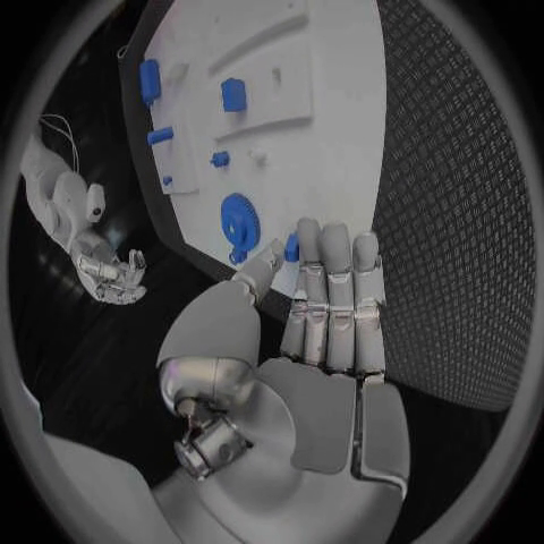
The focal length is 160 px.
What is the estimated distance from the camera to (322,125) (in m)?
0.091

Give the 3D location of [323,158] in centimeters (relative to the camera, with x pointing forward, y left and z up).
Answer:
(10.3, -3.7, 7.1)

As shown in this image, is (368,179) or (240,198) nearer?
(368,179)

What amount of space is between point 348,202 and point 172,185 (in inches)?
11.27

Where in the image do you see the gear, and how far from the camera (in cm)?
(239,214), 16.5 cm

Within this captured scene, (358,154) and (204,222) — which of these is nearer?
(358,154)

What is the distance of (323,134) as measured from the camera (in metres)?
0.094

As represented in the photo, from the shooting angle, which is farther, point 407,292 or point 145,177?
point 145,177

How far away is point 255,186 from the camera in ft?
0.500

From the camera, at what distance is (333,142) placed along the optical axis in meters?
0.093

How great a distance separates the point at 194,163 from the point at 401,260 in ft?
0.869

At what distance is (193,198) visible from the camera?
0.767 feet

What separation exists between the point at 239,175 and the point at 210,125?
6.2 cm

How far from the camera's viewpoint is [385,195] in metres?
0.092

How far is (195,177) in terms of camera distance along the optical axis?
195 millimetres

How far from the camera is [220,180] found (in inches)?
6.95

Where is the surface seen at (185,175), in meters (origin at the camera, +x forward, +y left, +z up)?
(0.196, 0.138, 0.121)

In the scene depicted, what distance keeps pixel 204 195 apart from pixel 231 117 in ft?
0.390
